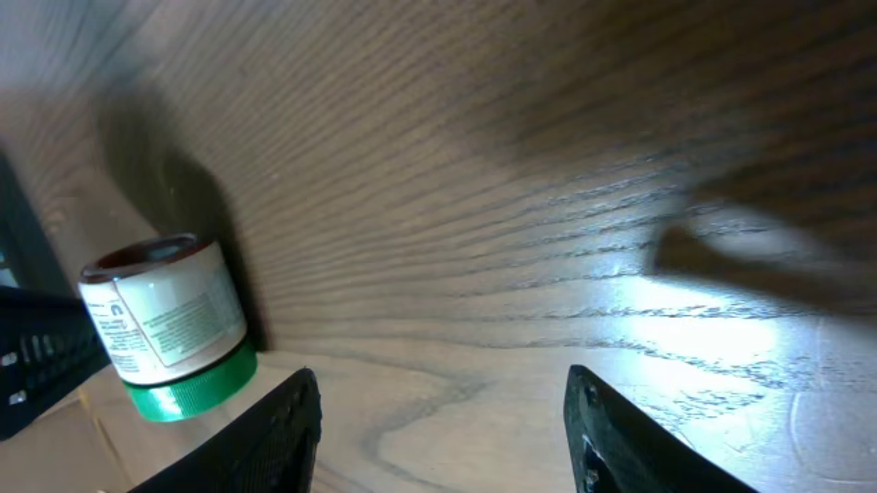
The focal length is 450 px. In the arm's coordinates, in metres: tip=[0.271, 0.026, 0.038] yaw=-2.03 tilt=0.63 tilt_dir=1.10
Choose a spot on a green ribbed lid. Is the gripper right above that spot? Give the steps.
Green ribbed lid: pixel (174, 401)
Spot straight below the gripper: (540, 301)
Offset right in the picture ≈ -0.164 m
Offset up in the picture ≈ -0.095 m
Picture right, in the arm's axes = (cos(yaw), sin(yaw)) = (cos(-2.03), sin(-2.03)) = (-0.443, -0.896)
Picture up, in the arm's axes = (-sin(yaw), cos(yaw)) = (0.896, -0.443)
Move = offset right · picture right + offset up · picture up = -0.164 · (-0.443, -0.896) + (-0.095) · (0.896, -0.443) = (-0.012, 0.189) m
Goal = tip + move = (0.271, 0.026) + (-0.012, 0.189) = (0.259, 0.215) m
Distance to move = √((-0.012)² + 0.189²) = 0.189 m
Lined up (within 0.02 m)? 0.189 ≥ 0.02, so no
